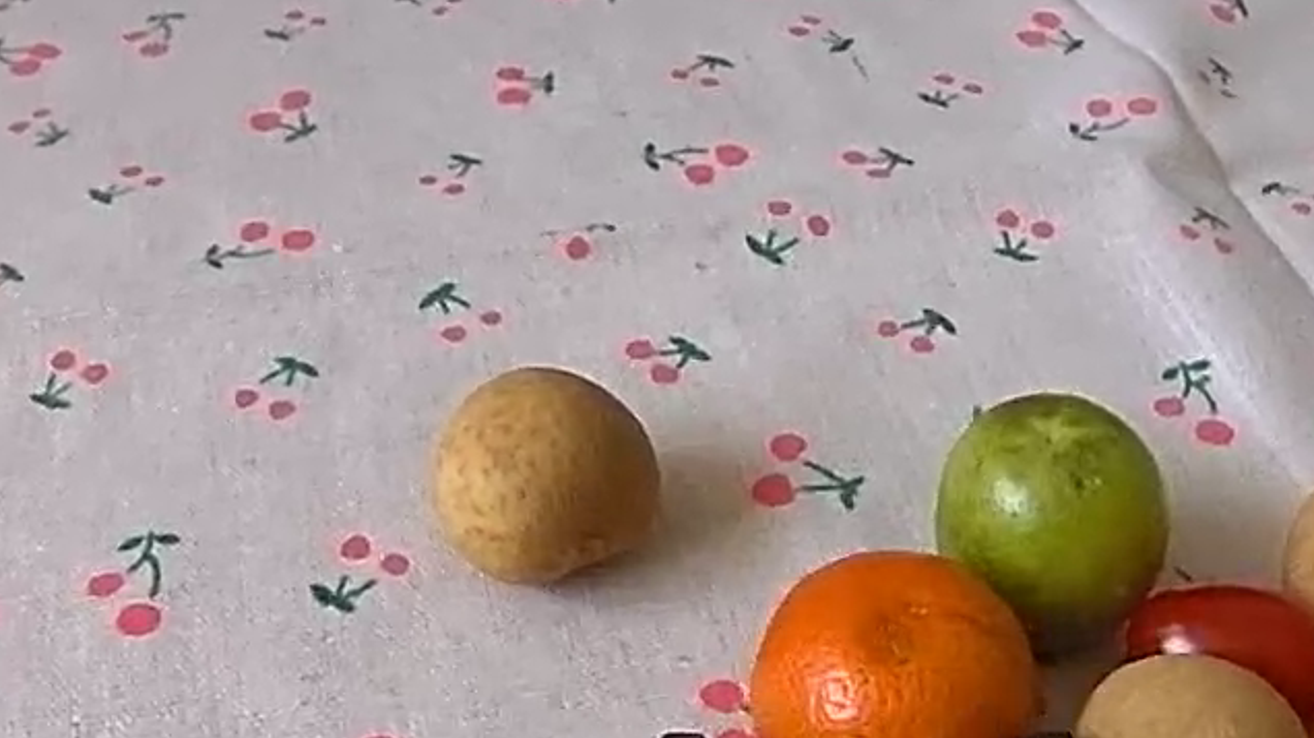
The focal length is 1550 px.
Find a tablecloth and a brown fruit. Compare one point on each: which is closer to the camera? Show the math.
Tablecloth: at (257, 257), depth ≈ 23.2 cm
Brown fruit: at (546, 474), depth ≈ 17.8 cm
Compare the depths: 17.8 < 23.2
Closer to the camera: brown fruit
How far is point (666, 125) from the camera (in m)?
0.276
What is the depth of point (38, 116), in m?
0.256
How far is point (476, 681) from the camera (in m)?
0.178
